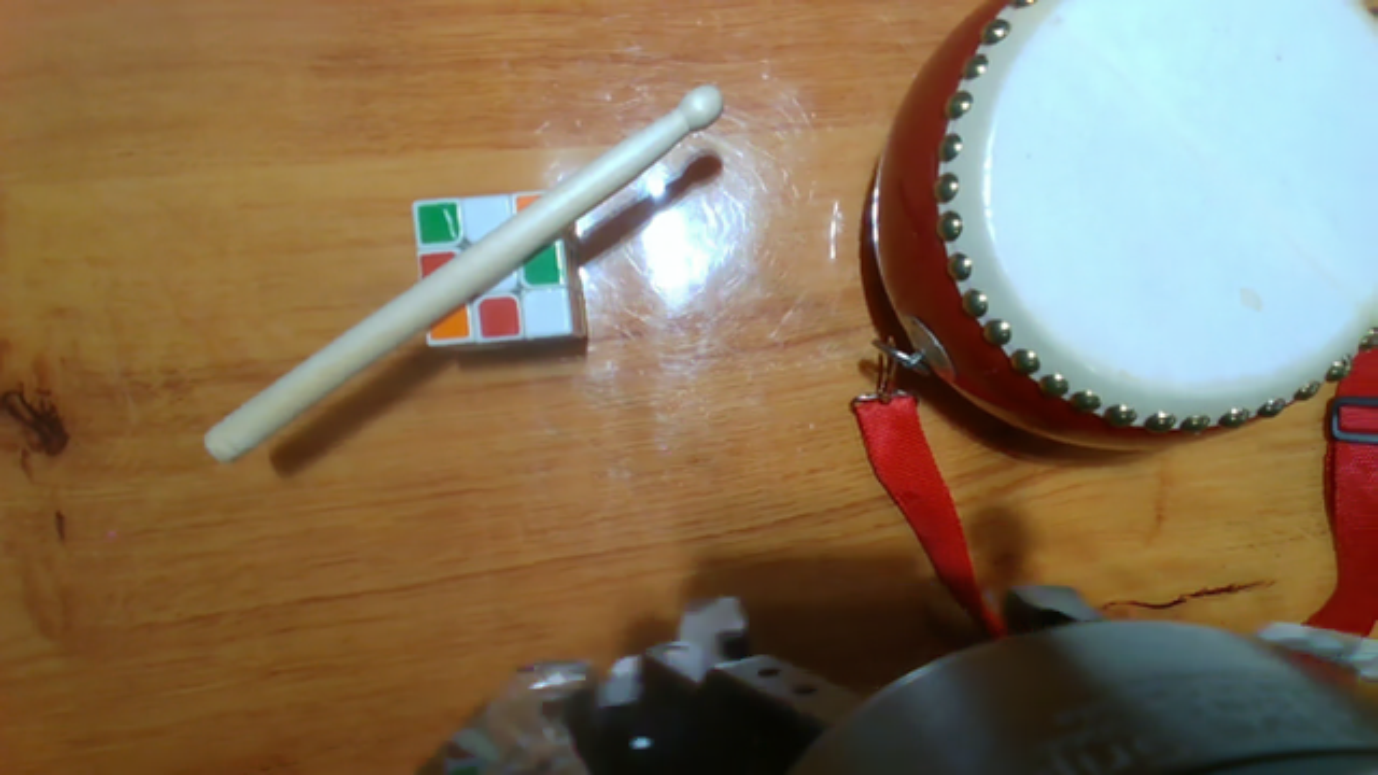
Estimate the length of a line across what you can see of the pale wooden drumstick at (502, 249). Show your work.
Real size ≈ 22.4 cm
Opposite edges: (211, 453), (720, 99)
Size in pixels = √((720 - 211)² + (453 - 99)²) = 620 px
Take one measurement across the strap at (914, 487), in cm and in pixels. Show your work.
Real size ≈ 9.7 cm
Opposite edges: (880, 398), (960, 605)
Size in pixels = √((960 - 880)² + (605 - 398)²) = 222 px
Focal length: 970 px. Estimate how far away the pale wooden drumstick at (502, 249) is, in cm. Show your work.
Depth = focal length · real size / size in pixels = 970 · 22.4 / 620 = 35.0 cm
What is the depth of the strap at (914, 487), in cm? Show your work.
Depth = focal length · real size / size in pixels = 970 · 9.7 / 222 = 42.4 cm
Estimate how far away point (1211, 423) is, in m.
0.323
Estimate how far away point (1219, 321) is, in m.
0.314
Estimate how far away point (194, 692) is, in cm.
42.4
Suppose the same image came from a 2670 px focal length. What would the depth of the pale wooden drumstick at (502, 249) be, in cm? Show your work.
Depth = focal length · real size / size in pixels = 2670 · 22.4 / 620 = 96.5 cm
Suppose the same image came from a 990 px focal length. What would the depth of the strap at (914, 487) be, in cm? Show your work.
Depth = focal length · real size / size in pixels = 990 · 9.7 / 222 = 43.3 cm
